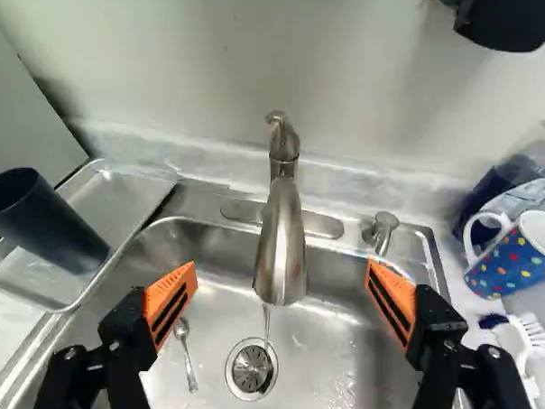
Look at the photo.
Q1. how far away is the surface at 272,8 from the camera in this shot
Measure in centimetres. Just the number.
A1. 30.2

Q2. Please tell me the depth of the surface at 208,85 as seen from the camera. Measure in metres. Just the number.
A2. 0.402

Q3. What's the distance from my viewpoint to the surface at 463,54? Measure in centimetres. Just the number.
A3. 28.0

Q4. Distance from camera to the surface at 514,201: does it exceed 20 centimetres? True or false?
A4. True.

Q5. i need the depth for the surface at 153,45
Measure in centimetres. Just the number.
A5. 37.5

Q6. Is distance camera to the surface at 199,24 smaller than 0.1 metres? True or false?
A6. False.

